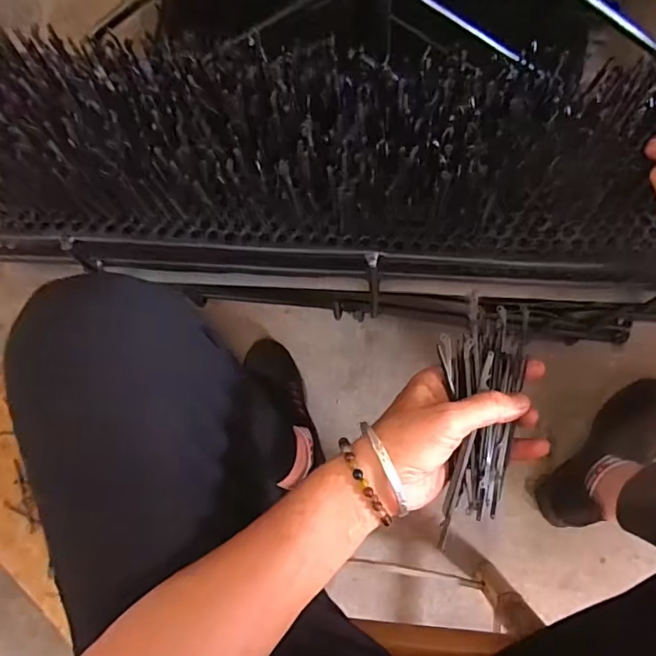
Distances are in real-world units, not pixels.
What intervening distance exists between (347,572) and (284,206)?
568 millimetres

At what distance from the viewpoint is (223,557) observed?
11.83 inches

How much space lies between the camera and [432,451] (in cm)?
29.3

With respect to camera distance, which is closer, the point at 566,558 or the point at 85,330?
the point at 85,330

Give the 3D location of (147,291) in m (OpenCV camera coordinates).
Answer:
(-0.113, -0.021, 0.347)

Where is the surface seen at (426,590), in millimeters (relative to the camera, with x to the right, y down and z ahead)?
(142, 379, 701)

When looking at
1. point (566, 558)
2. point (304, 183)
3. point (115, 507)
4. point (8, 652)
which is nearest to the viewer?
point (115, 507)

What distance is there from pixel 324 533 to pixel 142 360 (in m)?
0.155

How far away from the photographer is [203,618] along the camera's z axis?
0.283m

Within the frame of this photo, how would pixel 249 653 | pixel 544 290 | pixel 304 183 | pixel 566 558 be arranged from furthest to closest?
pixel 566 558 → pixel 544 290 → pixel 304 183 → pixel 249 653

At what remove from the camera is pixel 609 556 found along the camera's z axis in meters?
0.683

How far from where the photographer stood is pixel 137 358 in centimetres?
33.5

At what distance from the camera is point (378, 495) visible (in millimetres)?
295

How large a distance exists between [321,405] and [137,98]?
507 mm

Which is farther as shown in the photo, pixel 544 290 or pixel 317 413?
pixel 317 413

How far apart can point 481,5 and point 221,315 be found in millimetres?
594

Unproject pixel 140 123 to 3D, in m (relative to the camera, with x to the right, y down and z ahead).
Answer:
(-0.115, -0.126, 0.351)

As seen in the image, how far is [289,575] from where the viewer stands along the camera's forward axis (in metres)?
0.287

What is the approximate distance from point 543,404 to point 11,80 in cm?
71.0

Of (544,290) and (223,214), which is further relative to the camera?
(544,290)

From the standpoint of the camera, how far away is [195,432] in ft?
1.085

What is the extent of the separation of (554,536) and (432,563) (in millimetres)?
182

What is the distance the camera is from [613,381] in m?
0.742
